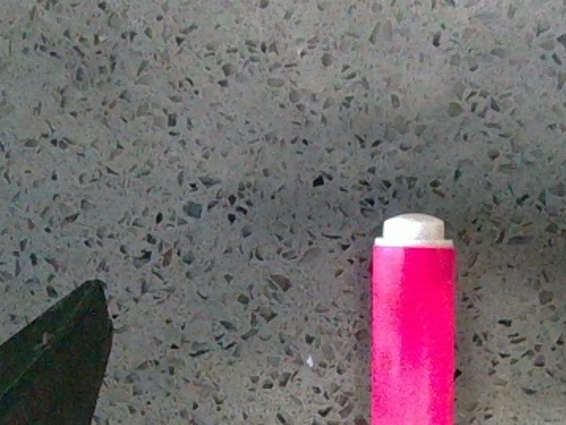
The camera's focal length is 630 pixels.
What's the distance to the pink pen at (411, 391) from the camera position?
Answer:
0.112 m
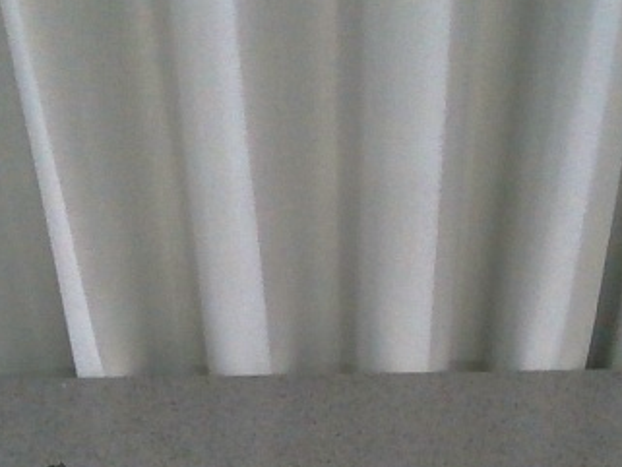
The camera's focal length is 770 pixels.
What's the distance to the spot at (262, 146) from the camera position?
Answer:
0.582 m
